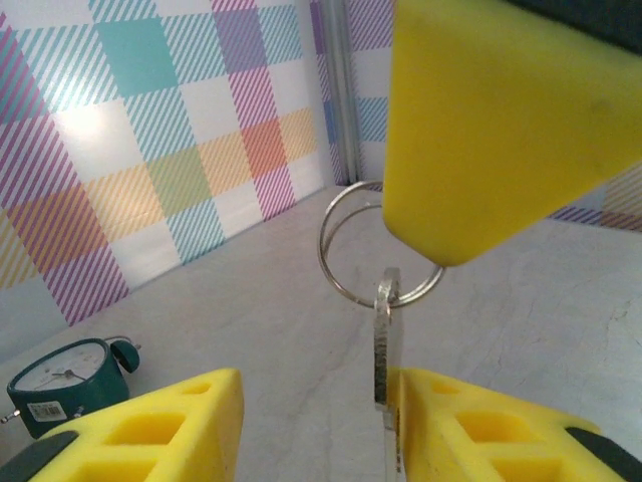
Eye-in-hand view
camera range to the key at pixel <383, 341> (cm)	7.9
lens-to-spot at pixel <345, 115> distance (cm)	81.3
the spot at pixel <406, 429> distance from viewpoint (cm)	8.2
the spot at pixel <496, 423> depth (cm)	7.1
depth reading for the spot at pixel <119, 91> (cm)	51.5
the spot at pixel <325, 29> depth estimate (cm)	75.4
